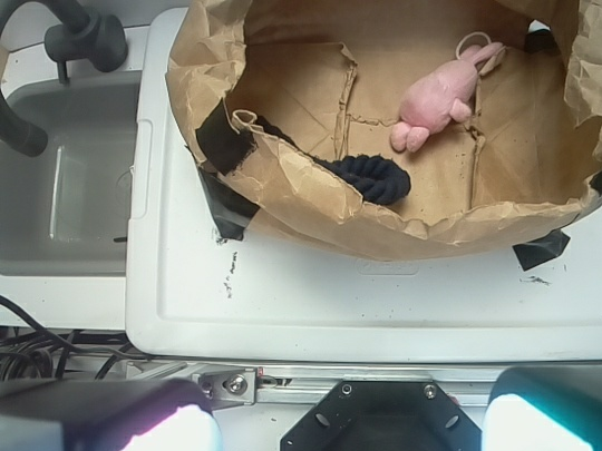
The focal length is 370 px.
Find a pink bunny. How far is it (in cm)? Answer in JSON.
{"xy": [440, 96], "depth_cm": 25.9}
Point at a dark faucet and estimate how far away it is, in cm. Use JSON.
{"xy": [78, 39], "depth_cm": 27.9}
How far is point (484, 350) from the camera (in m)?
0.28
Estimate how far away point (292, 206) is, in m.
0.17
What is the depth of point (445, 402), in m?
0.27
